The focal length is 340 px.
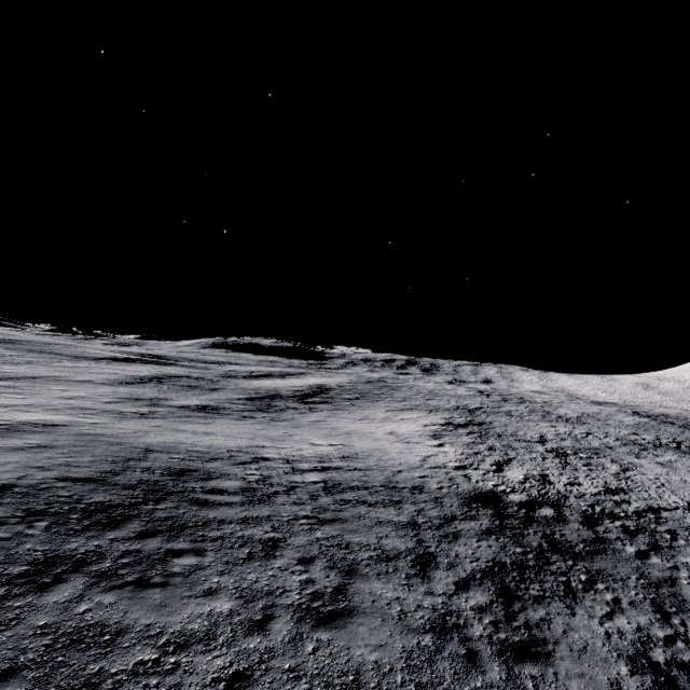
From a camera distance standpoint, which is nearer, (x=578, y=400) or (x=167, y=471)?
(x=167, y=471)

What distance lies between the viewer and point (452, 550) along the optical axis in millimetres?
10703

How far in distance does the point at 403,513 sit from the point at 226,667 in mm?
8317

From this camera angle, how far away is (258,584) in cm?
773

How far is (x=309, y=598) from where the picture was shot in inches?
298

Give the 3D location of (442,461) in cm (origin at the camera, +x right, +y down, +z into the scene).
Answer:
(574, 688, 2028)

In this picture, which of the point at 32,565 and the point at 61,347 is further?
the point at 61,347

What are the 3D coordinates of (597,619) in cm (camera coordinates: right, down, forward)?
(627, 681, 856)

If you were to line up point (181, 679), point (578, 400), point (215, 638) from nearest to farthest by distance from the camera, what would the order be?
1. point (181, 679)
2. point (215, 638)
3. point (578, 400)

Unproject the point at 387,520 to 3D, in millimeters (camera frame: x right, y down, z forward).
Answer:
(1485, 6110, 12031)

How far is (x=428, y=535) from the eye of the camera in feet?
37.6

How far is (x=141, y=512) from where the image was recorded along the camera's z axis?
9797mm

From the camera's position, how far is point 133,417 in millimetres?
20312

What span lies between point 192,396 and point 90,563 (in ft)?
88.4

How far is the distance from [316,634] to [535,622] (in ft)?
17.4

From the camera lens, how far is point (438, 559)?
1012 cm

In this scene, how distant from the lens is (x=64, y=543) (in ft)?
25.8

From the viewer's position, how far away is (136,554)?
797 centimetres

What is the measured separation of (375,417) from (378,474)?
17.2 metres

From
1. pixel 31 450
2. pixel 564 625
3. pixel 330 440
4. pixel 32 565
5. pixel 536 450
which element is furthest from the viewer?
pixel 536 450

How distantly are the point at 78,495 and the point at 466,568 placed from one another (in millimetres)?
11444

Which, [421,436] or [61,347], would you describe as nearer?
[421,436]

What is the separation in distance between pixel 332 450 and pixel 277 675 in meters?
14.4
